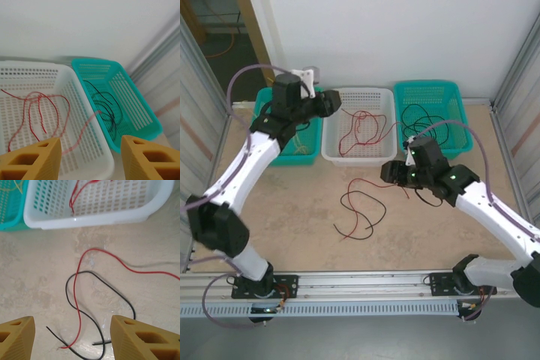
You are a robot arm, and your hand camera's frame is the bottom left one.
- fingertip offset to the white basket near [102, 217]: 4 centimeters right, 4 centimeters up and 15 centimeters forward.
